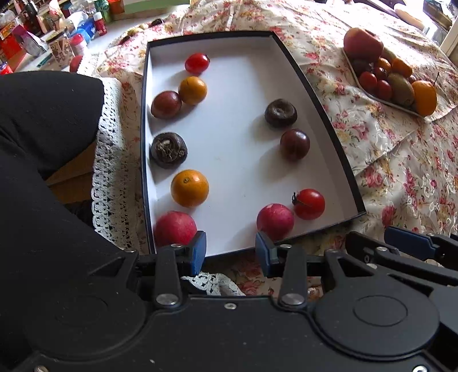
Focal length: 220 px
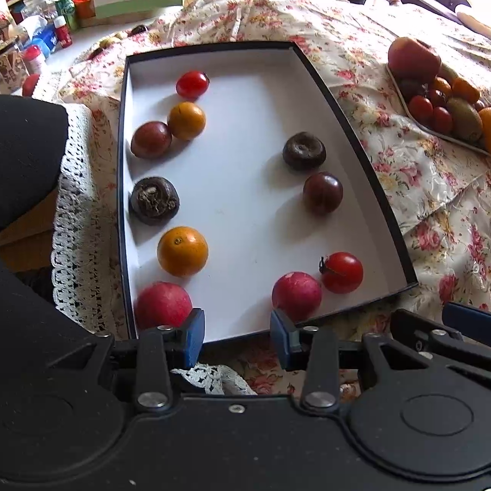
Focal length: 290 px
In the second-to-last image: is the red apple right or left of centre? Right
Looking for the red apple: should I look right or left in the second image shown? Right
